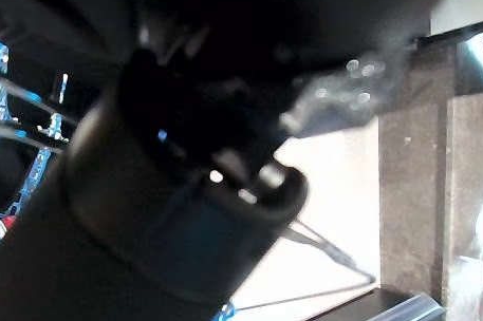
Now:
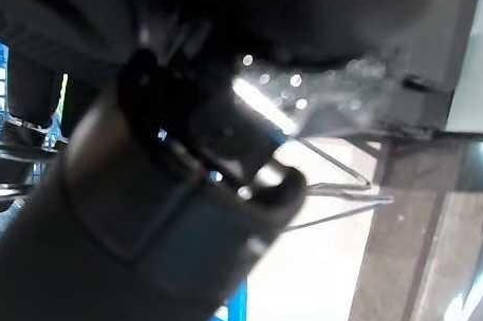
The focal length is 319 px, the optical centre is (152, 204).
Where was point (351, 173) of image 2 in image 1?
hidden
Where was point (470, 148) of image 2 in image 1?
[460, 48]
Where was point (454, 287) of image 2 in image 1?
[479, 196]
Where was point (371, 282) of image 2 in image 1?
[393, 214]
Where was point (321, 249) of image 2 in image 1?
[335, 192]
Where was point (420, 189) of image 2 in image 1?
[419, 105]
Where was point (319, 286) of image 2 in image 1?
[343, 230]
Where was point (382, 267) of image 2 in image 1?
[401, 195]
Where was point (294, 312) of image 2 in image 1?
[323, 262]
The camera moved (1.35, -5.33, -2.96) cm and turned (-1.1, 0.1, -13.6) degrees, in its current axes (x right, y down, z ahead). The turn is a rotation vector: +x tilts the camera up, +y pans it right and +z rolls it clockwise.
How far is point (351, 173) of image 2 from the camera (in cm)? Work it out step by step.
Same point in image 1: hidden, so can't triangulate
Depth by eye ≈ 75.8 cm
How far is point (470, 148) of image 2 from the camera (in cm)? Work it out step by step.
Same point in image 1: (460, 48)
Lens distortion: too large to triangulate
Depth by eye ≈ 64.0 cm
